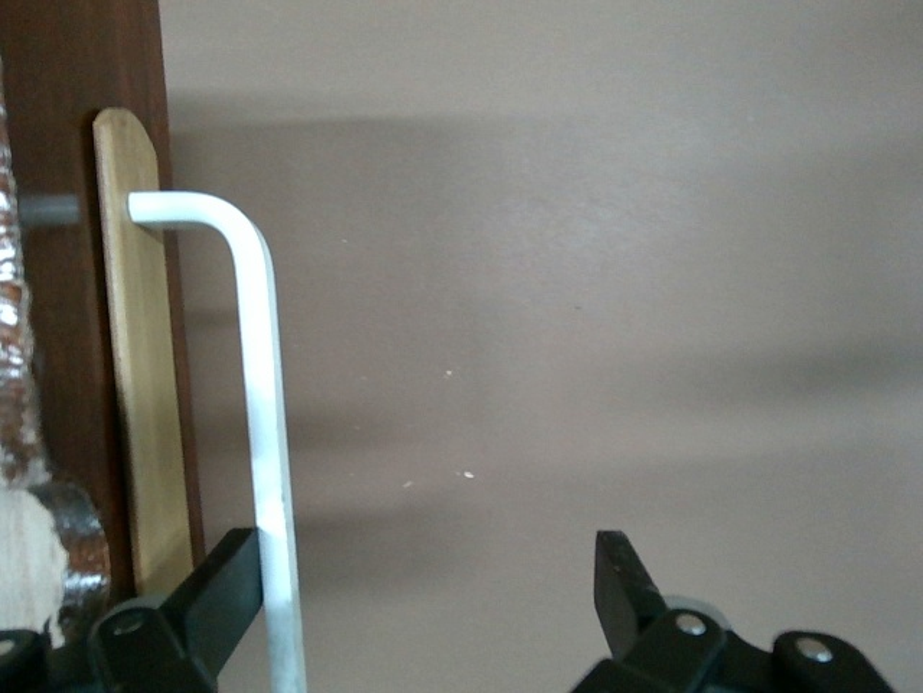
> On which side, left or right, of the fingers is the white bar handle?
left
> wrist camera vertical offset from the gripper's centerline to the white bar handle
up by 10.1 centimetres
